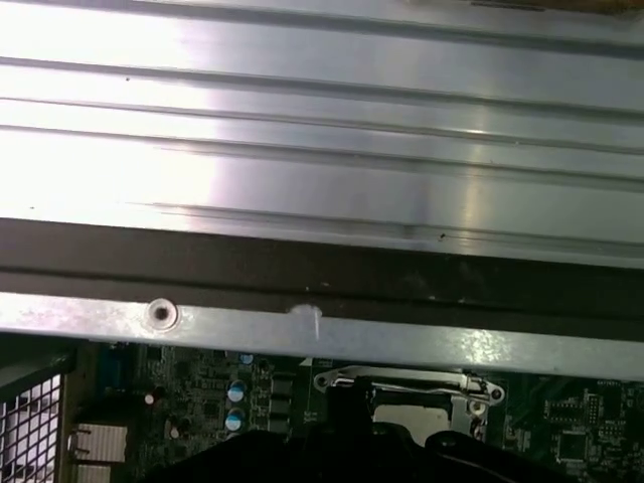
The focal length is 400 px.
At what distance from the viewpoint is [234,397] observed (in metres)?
0.206

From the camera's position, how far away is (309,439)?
112 millimetres

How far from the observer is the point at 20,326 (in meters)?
0.063

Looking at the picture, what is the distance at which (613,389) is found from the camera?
0.217 m

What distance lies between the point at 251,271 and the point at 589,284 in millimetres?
55

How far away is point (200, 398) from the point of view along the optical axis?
214 millimetres

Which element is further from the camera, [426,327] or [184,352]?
[184,352]

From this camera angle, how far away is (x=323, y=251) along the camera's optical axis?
0.064 metres

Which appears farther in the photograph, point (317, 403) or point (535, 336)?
point (317, 403)

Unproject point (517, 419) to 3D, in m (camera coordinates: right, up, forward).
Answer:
(0.108, -0.094, 0.216)

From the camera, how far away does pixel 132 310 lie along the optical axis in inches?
2.48

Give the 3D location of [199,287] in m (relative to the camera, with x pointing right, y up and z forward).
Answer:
(-0.019, -0.006, 0.064)

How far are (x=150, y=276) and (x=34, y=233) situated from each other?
0.020m

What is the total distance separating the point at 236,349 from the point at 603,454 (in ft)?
0.813

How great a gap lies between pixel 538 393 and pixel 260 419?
153 millimetres

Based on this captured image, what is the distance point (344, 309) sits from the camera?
64mm

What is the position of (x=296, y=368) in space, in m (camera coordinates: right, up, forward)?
(-0.013, -0.065, 0.214)

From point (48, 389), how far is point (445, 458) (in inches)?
6.33

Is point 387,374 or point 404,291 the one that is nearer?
point 404,291

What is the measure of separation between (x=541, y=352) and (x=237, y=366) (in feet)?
0.576

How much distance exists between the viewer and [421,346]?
6.4 centimetres
